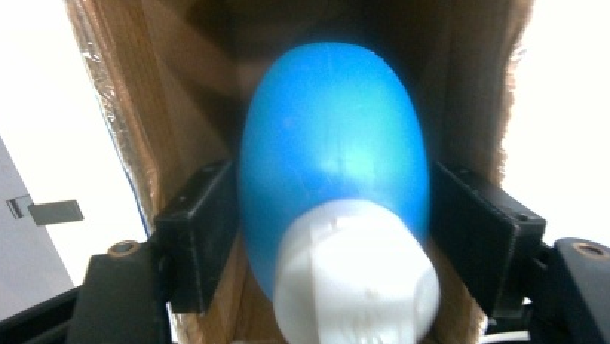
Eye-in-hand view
- Order the spot at (215, 237) and the white cap near (365, 275) by distance to the camera: which is closest?
- The white cap near (365, 275) is nearer the lens.
- Order the spot at (89, 248) and the spot at (60, 25) by distance to the camera: which is closest?
- The spot at (60, 25) is nearer the lens.
- Order the spot at (340, 36) and the spot at (5, 193) by distance to the camera: which is closest?
- The spot at (340, 36) is nearer the lens.
- Order the spot at (146, 156) and the spot at (79, 202) by distance to the camera: which is closest?
- The spot at (146, 156) is nearer the lens.
- Give the 3D distance separating the spot at (340, 36) and the white cap near (365, 275).
- 0.200 m
- How far is the spot at (5, 193) away from the spot at (60, 25)?
- It's about 0.189 m.
